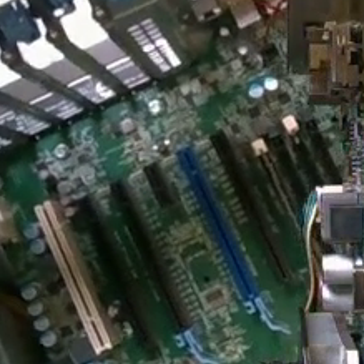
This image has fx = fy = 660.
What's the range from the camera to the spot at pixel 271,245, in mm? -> The depth is 359 mm.
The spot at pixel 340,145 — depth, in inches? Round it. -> Roughly 14 in from the viewpoint.
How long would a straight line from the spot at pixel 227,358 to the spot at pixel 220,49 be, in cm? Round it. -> 17 cm or so.
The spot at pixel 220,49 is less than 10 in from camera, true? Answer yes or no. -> No.
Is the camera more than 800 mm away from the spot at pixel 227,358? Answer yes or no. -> No.
